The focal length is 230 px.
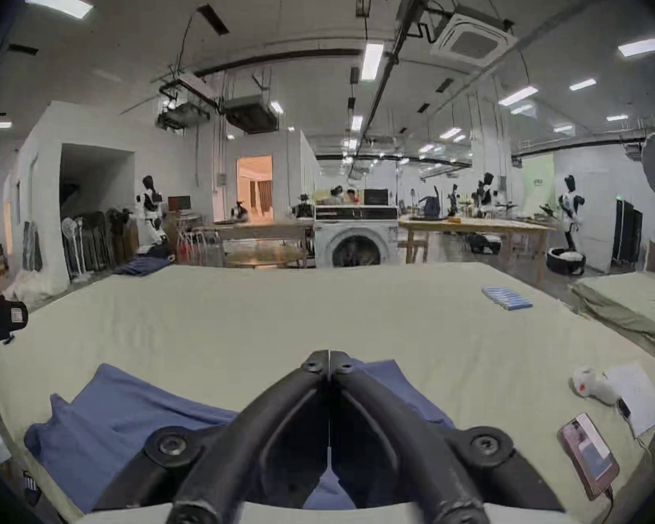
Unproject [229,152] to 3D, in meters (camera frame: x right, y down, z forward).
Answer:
(-3.011, -3.309, 5.964)

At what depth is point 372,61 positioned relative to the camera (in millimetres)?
2835

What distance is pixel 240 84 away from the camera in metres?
5.458

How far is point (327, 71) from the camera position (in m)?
5.492

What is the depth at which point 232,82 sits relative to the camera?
4.918 m

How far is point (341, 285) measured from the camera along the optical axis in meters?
0.852

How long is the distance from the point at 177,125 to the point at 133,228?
3239mm

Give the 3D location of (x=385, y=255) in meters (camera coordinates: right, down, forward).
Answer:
(0.424, -0.044, 1.614)

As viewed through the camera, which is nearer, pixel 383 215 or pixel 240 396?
pixel 240 396

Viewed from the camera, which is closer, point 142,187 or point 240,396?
point 240,396

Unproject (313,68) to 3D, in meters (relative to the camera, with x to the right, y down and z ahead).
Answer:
(-0.439, -5.972, 5.278)

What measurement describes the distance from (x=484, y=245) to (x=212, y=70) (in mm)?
6270

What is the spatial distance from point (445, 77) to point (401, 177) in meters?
4.169

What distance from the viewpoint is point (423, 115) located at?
7.865 m

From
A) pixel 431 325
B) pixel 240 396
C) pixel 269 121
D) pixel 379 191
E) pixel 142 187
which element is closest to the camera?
pixel 240 396

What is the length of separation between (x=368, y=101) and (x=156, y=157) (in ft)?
25.419

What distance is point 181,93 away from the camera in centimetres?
379.9

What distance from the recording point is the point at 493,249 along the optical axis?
3564 mm

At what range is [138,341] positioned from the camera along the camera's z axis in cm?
41.9

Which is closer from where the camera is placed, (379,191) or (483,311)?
(483,311)

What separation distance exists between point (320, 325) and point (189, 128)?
285.00 inches

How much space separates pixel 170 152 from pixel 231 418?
6.569 metres

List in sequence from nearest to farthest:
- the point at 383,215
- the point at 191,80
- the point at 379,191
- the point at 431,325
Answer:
the point at 431,325
the point at 383,215
the point at 191,80
the point at 379,191
